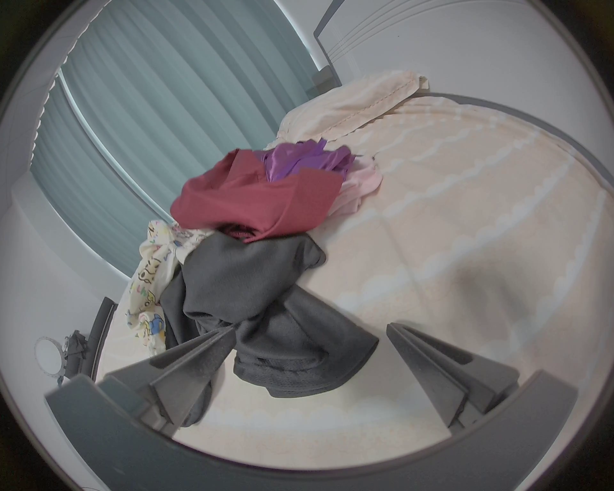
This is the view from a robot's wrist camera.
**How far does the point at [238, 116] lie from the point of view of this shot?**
approximately 98 cm

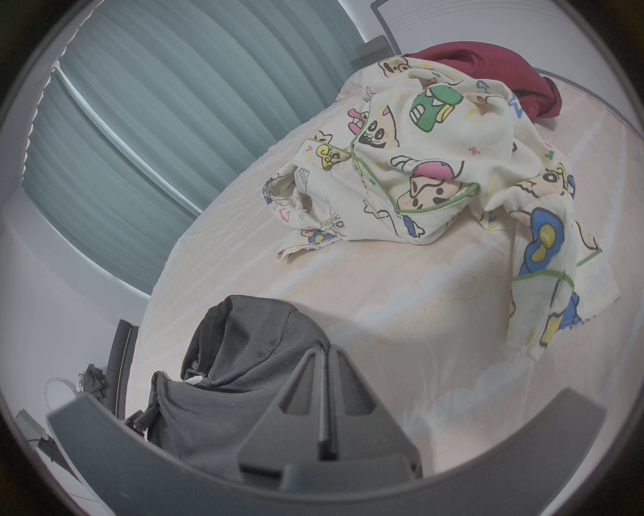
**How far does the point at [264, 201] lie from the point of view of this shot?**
approximately 39 cm

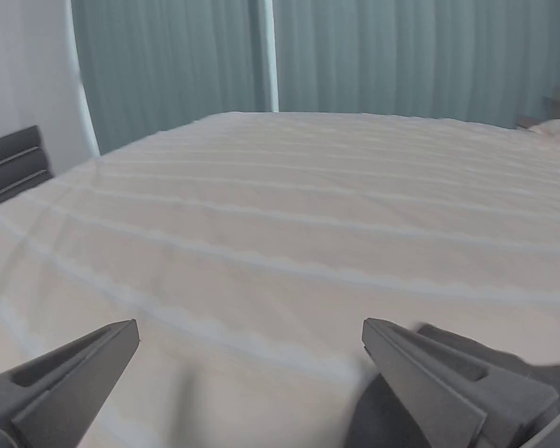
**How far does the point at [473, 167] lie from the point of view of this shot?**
approximately 39 cm

